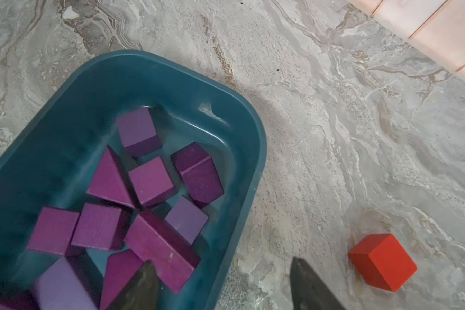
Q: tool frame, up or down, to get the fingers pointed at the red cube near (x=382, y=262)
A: down
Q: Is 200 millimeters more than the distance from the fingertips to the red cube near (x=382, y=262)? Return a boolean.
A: true
